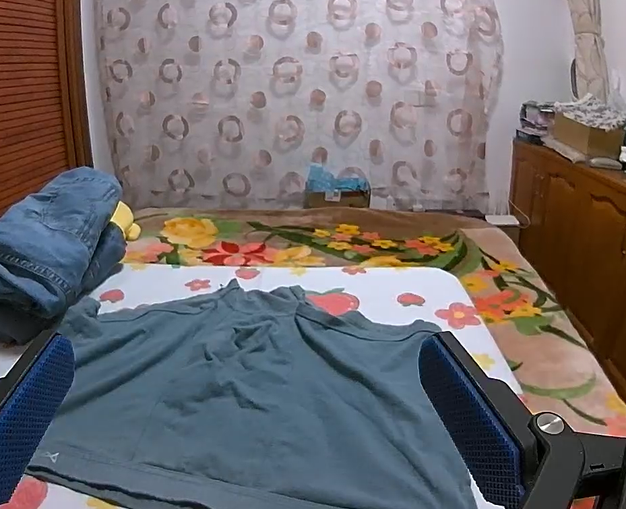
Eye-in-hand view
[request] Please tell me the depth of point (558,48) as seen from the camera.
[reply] Roughly 1.843 m from the viewpoint.
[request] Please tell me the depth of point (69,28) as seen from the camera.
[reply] Roughly 1.116 m from the viewpoint.
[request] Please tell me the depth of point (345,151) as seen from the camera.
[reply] Roughly 2.144 m from the viewpoint.
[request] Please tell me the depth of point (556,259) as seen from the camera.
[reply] Roughly 1.674 m from the viewpoint.
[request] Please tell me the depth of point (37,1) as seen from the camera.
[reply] Roughly 0.913 m from the viewpoint.
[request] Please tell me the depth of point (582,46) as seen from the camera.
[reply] Roughly 1.614 m from the viewpoint.
